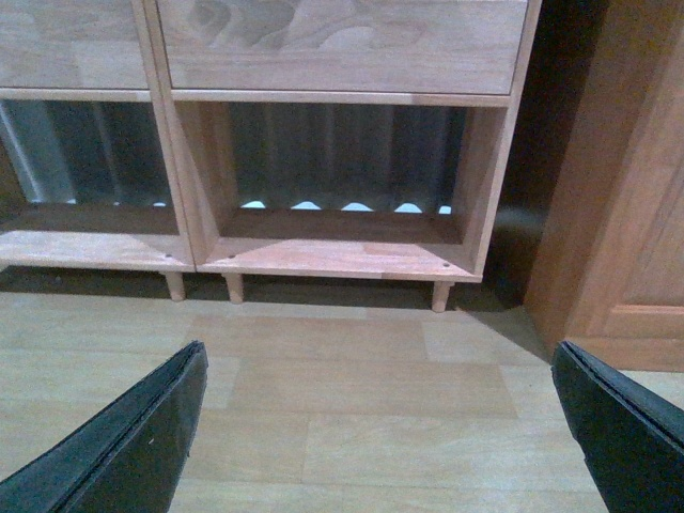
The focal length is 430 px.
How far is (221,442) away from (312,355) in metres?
0.234

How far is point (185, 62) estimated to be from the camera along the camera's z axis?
0.672m

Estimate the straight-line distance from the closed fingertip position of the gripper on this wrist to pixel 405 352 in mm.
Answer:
766

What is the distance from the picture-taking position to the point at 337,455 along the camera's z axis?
65.4 cm

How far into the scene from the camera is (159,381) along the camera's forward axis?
84 millimetres

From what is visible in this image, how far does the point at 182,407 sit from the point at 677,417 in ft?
0.302

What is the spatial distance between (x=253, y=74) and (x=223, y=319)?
490 mm

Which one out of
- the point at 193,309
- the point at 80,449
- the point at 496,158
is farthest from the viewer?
the point at 193,309

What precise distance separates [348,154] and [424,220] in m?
0.257

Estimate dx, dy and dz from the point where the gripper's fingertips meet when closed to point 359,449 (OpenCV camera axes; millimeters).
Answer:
(20, 272, 562)

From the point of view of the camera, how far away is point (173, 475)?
8.6 cm

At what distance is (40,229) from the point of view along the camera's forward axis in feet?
3.448

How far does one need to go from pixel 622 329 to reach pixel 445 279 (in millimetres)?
336

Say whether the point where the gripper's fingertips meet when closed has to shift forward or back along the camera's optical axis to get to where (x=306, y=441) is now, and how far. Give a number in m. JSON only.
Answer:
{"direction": "forward", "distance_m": 0.572}

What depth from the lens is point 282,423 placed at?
2.295 ft

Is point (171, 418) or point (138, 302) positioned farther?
point (138, 302)

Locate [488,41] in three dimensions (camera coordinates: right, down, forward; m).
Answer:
(0.221, -0.331, 0.634)

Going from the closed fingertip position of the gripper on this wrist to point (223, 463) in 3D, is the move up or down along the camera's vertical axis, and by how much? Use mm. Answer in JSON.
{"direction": "down", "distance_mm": 285}

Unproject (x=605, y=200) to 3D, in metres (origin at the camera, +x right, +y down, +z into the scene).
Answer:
(0.419, -0.096, 0.670)

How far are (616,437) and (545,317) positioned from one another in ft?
2.779

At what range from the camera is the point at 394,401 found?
74.1cm

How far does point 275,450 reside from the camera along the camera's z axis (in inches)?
25.96

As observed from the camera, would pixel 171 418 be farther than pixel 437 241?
No

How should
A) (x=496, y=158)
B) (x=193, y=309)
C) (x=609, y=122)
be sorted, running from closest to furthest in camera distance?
(x=609, y=122)
(x=496, y=158)
(x=193, y=309)

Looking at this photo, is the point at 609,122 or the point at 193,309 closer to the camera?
the point at 609,122

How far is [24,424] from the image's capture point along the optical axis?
0.696 m

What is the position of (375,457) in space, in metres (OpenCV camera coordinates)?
(0.052, 0.303, 0.651)
